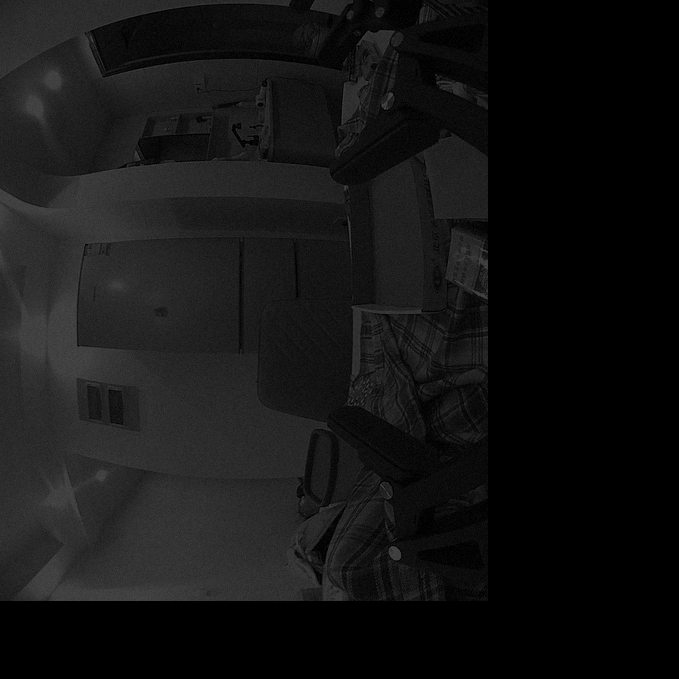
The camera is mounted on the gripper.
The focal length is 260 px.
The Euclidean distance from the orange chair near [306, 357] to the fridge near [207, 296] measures 56.5cm.
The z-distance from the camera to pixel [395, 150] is 6.8cm.
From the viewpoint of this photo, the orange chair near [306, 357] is 70.4cm away.
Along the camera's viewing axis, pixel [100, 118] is 171.1cm out.
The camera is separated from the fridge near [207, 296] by 113.0cm.
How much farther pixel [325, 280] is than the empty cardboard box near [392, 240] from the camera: 80.0cm.
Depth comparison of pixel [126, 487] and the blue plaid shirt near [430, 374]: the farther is pixel [126, 487].
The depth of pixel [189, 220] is 155.4cm.
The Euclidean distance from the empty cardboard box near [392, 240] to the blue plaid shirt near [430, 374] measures 20.4cm.
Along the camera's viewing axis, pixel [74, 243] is 169.2cm out.
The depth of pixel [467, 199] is 14.3cm.
